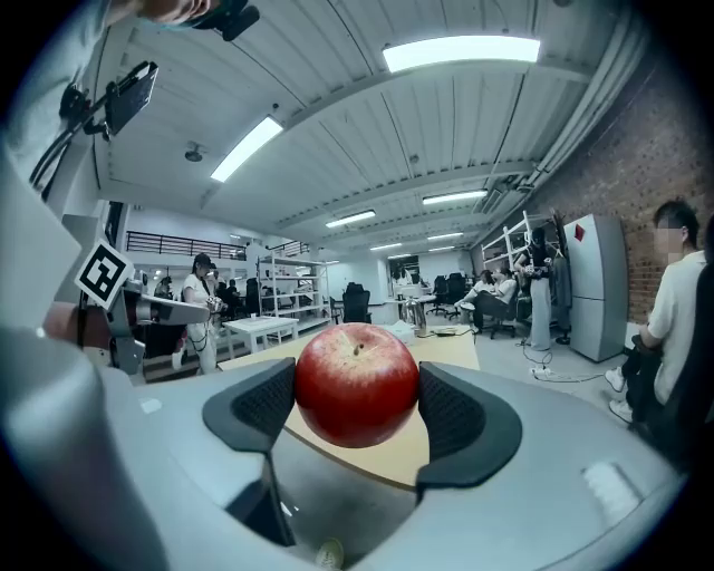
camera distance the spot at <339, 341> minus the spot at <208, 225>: -5.31 m
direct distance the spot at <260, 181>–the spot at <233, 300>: 2.88 m
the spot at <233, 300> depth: 3.53 m
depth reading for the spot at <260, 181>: 2.18 m
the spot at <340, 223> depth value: 3.45 m
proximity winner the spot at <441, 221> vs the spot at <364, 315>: the spot at <364, 315>
